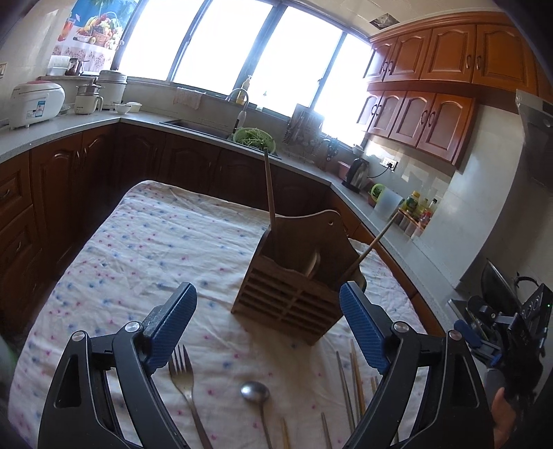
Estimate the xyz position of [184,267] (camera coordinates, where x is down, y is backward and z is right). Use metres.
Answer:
(0.068, -0.337, -0.137)

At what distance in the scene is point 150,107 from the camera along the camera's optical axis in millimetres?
1389

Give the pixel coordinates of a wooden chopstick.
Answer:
[270,187]

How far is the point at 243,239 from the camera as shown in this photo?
0.477m

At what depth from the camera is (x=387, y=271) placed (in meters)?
0.608

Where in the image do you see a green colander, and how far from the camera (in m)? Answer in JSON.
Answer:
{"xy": [254, 138], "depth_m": 1.400}

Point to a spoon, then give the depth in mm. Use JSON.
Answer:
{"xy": [256, 394], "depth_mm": 197}

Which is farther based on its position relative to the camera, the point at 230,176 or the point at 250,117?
the point at 250,117

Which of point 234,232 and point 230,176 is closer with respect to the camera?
point 234,232

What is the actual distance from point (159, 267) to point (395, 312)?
1.768 ft

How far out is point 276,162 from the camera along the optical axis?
122.6cm

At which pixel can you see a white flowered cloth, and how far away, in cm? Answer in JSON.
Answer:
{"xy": [156, 242], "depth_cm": 35.6}

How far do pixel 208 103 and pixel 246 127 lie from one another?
0.377 metres

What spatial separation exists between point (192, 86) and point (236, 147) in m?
0.994

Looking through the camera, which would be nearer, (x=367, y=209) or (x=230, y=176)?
(x=367, y=209)

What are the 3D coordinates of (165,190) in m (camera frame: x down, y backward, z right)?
(-0.094, -0.501, -0.259)

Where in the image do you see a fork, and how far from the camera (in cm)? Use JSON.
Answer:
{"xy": [185, 380], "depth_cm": 18.2}

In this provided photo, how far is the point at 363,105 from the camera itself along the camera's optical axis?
5.084 feet

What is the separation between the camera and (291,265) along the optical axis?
1.000 feet

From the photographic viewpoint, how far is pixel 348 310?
0.097 meters

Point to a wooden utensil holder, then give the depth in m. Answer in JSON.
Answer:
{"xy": [294, 276], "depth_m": 0.249}

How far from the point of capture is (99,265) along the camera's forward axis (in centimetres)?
25.3

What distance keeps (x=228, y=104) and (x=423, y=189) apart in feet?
5.120
